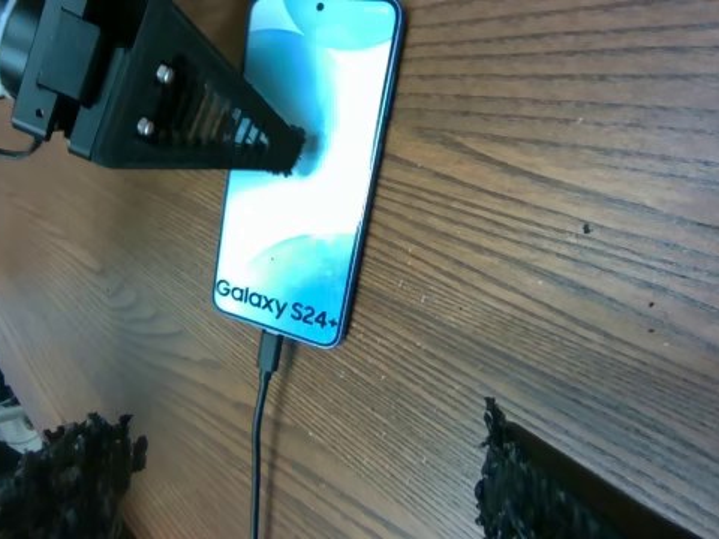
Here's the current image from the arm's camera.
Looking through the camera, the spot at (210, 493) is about thirty-two centimetres away.
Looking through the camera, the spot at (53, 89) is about sixteen centimetres away.
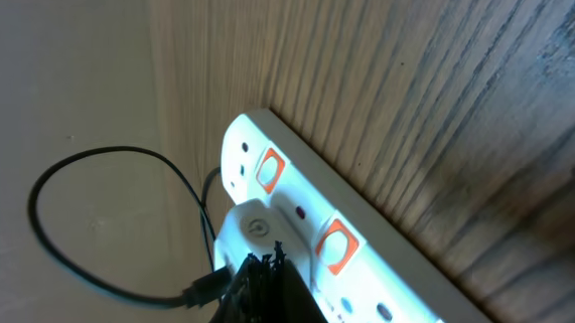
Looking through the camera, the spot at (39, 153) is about forty-one centimetres away.
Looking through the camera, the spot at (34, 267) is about fifty-two centimetres away.
